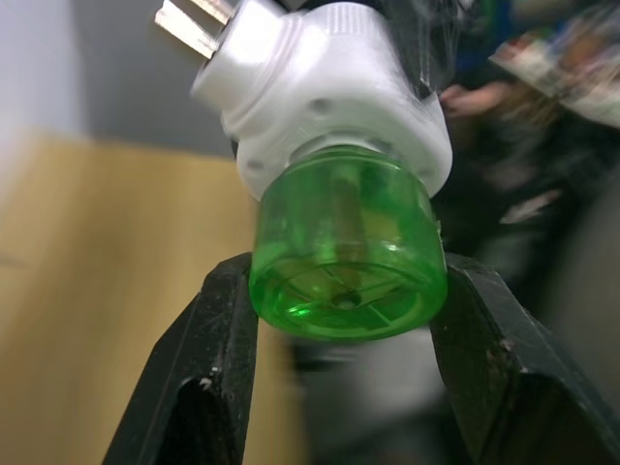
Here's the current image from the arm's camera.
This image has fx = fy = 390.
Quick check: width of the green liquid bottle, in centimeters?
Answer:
3.7 centimeters
